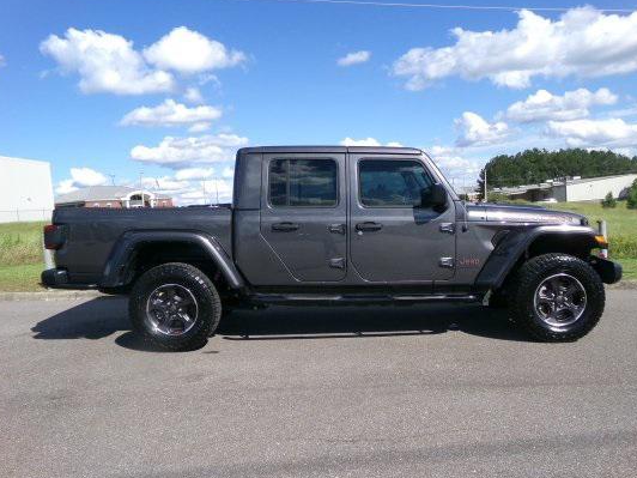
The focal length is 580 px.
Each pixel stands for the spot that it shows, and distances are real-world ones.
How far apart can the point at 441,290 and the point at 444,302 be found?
13 cm

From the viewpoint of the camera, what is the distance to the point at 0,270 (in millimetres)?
12931

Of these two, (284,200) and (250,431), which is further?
(284,200)

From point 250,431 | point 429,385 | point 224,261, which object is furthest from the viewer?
point 224,261

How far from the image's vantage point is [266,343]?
6037 mm

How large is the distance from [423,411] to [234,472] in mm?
1432

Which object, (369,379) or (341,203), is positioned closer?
(369,379)

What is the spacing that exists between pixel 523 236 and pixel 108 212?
13.4 ft

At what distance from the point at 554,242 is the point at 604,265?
1.87 feet

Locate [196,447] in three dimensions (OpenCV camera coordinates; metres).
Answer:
(-0.74, 1.28, 3.55)

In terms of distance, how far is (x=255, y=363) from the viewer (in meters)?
5.29

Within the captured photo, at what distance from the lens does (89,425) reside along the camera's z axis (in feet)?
13.0

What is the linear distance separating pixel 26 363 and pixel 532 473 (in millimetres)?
4689

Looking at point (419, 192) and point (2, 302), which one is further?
point (2, 302)

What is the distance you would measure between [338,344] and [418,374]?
4.10ft

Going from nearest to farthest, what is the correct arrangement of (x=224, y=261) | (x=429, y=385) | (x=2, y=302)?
(x=429, y=385), (x=224, y=261), (x=2, y=302)

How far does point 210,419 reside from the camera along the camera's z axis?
399 cm

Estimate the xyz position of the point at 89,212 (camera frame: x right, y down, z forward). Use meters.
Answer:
(-2.26, -0.26, 5.79)

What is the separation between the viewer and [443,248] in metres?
5.70

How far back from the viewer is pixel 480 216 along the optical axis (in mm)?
5747

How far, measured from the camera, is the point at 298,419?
3.93 m

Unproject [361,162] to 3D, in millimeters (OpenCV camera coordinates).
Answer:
(427, -767, 5815)

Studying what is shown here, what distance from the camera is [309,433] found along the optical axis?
3.70m
